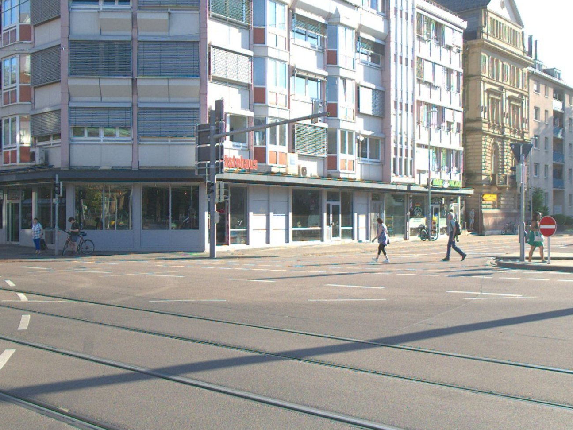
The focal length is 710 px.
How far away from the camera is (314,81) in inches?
1710

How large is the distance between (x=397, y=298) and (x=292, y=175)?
25074 millimetres

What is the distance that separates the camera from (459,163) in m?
57.4

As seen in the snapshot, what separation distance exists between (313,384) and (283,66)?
3362cm

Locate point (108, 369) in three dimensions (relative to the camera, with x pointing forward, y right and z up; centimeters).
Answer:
(754, -189, -157)

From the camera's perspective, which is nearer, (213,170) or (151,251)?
(213,170)

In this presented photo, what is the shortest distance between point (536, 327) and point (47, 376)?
22.0ft

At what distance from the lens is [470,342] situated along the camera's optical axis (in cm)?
913

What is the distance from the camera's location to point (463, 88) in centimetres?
6176

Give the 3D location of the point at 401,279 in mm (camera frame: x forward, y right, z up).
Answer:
(17885, 2877, -1524)

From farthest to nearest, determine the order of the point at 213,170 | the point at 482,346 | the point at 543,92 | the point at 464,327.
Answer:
the point at 543,92 > the point at 213,170 > the point at 464,327 > the point at 482,346

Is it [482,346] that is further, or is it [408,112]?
[408,112]

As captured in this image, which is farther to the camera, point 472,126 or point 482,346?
point 472,126

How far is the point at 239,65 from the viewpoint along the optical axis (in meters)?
36.6

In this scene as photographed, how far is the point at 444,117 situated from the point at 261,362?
4919 centimetres

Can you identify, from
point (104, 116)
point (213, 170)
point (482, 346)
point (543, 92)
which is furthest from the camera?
point (543, 92)

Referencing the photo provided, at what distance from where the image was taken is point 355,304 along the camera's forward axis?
1303cm

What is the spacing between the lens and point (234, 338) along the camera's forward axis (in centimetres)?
954

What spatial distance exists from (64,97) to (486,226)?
39.7m

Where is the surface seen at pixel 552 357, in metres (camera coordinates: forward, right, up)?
(8.24, 3.05, -1.55)

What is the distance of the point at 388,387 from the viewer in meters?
6.74

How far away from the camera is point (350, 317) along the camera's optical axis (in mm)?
11387

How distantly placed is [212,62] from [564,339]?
92.1 ft
